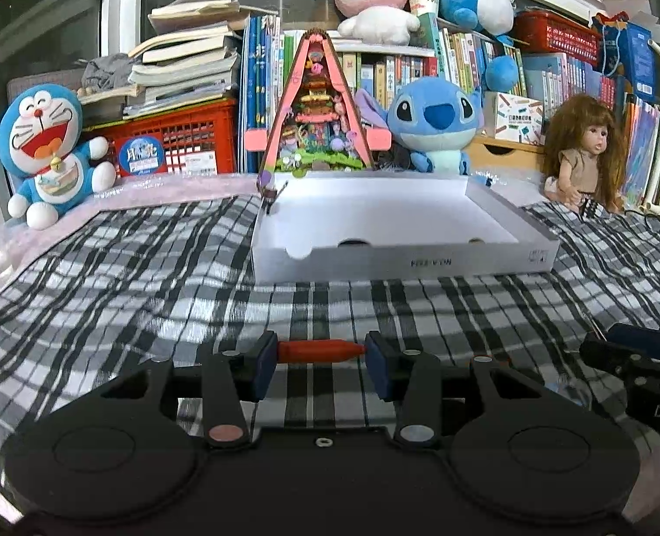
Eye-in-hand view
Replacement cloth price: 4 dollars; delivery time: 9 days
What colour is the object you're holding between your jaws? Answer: The object between my jaws is reddish-orange.
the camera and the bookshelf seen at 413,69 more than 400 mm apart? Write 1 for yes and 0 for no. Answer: 1
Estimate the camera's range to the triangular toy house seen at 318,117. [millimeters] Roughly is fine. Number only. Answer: 437
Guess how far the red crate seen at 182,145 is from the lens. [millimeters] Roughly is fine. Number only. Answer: 512
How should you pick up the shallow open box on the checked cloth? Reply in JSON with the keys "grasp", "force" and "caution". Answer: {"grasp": "pinch one of the thin side walls", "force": "gentle", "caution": "keep it level and avoid bending the walls"}
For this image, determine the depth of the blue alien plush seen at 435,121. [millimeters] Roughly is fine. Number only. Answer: 421
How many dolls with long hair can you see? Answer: I can see one doll with long hair.
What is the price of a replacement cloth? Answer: A replacement cloth costs 4 dollars.
